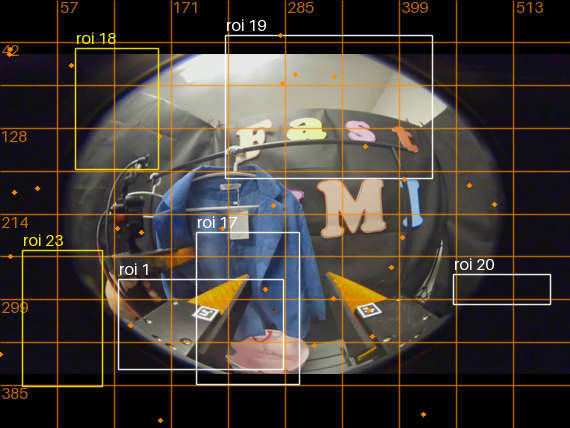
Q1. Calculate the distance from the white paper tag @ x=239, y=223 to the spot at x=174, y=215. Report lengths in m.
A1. 0.157

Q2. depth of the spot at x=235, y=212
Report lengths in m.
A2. 0.318

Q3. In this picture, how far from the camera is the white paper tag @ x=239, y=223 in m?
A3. 0.322

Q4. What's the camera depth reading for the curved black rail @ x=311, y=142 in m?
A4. 0.315

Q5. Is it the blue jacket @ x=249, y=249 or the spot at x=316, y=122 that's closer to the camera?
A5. blue jacket @ x=249, y=249

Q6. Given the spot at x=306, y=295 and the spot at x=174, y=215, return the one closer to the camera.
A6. spot at x=174, y=215

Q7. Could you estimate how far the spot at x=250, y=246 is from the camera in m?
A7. 0.339

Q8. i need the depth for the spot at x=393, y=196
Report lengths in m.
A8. 0.608

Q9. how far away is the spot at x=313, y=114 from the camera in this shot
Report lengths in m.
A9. 0.726

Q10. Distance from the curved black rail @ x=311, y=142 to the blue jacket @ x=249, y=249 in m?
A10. 0.348

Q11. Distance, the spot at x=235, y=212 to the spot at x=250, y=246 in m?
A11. 0.100

